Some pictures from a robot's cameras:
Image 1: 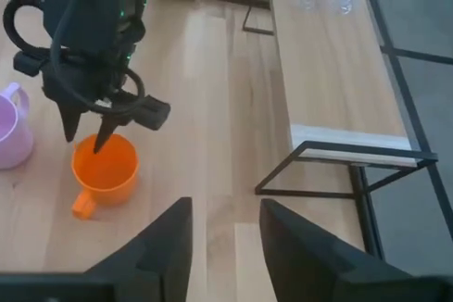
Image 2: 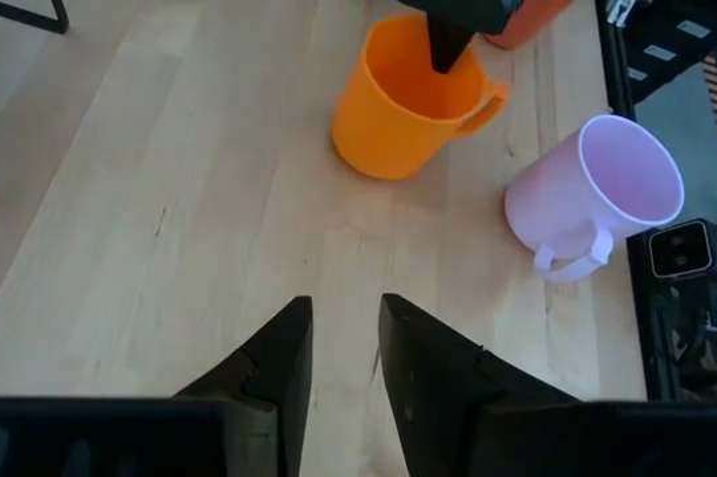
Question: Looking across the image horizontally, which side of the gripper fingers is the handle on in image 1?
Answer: left

